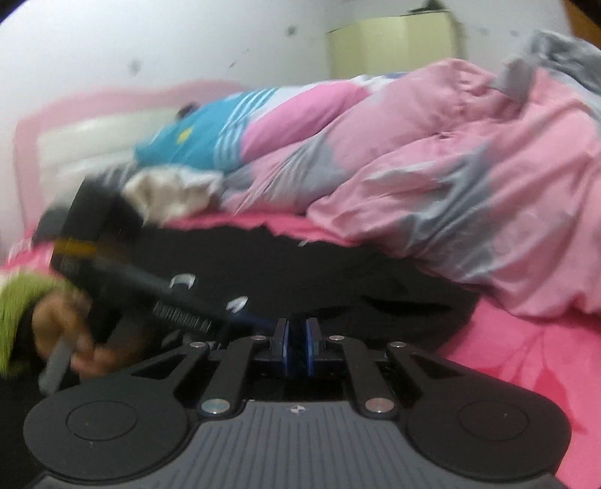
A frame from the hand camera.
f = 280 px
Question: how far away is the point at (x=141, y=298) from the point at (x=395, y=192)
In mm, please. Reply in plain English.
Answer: A string stretched from the point at (x=395, y=192) to the point at (x=141, y=298) would measure 316 mm.

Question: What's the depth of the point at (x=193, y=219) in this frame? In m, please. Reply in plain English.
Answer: The estimated depth of the point at (x=193, y=219) from the camera is 0.602 m.

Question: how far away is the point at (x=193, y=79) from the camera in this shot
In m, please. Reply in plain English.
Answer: From the lens, the point at (x=193, y=79) is about 1.245 m away.

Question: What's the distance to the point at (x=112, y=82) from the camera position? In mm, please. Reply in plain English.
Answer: The point at (x=112, y=82) sits 947 mm from the camera.

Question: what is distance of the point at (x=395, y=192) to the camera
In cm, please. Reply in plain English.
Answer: From the lens, the point at (x=395, y=192) is about 34.6 cm away.

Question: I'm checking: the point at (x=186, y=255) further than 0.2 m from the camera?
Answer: Yep.

